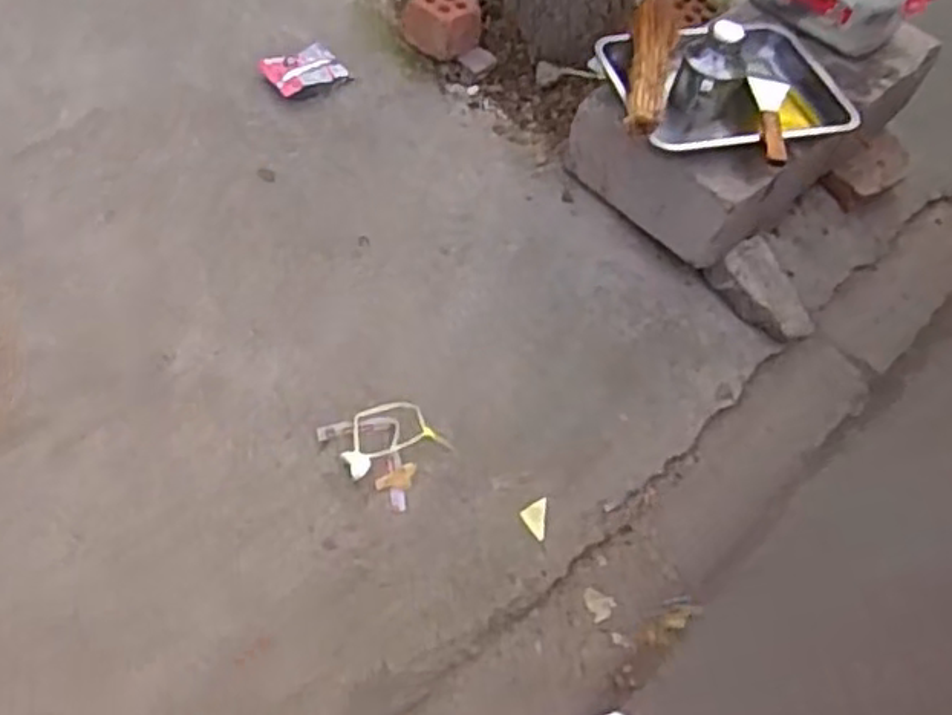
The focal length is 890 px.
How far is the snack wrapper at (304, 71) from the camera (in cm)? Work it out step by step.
Endpoints: (265, 81), (339, 60)
True size ~ 12.7 cm
Apparent size = sqrt((339 - 265)**2 + (81 - 60)**2) = 77 px
Depth = focal length * true size / apparent size = 890 * 12.7 / 77 = 146.8 cm
